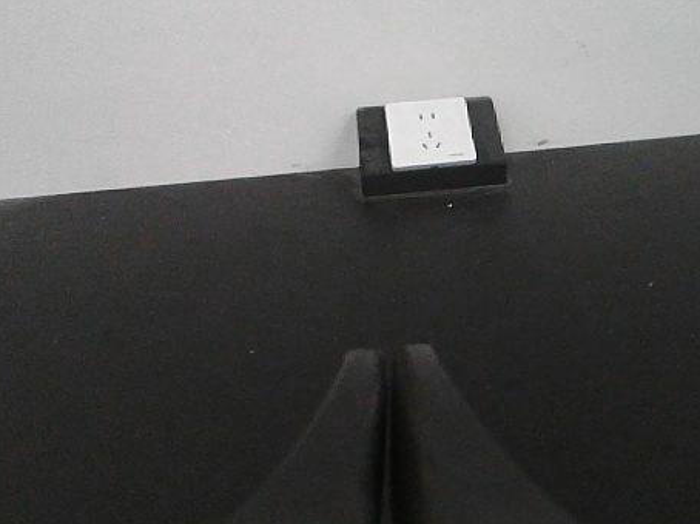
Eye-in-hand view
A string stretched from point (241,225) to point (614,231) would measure 33.9 cm.
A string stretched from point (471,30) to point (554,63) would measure 9.8 cm.
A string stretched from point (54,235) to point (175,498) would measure 40.9 cm.
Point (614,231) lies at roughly 63.5 cm from the camera.
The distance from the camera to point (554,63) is 78.5 cm.
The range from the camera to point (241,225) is 72.3 cm.
